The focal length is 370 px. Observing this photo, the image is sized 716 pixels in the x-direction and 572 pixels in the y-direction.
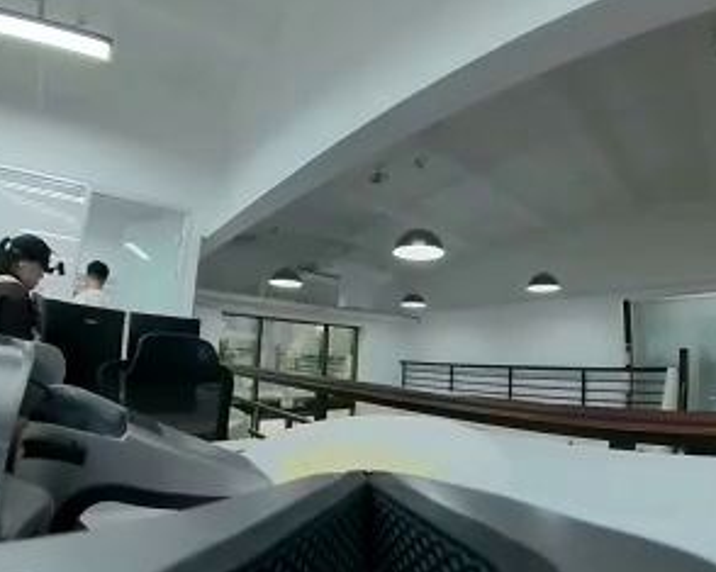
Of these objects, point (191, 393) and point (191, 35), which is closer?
point (191, 393)

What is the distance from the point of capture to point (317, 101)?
2110 millimetres

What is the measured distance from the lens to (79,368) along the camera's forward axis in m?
1.290

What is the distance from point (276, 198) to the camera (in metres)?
2.462

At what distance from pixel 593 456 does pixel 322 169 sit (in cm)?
195.9

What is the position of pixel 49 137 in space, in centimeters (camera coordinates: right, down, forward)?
(-270.9, -132.4, 262.6)

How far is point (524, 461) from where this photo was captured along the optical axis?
0.339 m

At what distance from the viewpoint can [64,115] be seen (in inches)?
105.88

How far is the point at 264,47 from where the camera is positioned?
2.939m

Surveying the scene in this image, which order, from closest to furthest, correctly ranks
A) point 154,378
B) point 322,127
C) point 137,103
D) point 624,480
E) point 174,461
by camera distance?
1. point 174,461
2. point 624,480
3. point 154,378
4. point 322,127
5. point 137,103

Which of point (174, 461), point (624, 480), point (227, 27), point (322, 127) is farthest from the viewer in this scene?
point (227, 27)

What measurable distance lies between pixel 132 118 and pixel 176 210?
0.995 m

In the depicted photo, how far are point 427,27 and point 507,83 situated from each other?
48.5 cm

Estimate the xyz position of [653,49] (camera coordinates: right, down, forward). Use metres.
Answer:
(2.166, -1.792, 2.022)

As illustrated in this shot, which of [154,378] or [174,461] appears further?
[154,378]

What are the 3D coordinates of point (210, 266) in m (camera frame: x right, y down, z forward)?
(-2.201, -0.300, 5.339)

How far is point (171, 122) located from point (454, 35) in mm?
3019

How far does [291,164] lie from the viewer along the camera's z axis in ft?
7.192

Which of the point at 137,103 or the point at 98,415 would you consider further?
the point at 137,103

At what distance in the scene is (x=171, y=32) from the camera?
266.5 cm

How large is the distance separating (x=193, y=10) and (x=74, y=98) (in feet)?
4.455

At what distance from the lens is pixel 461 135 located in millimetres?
3353

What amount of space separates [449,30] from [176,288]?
3.031 meters
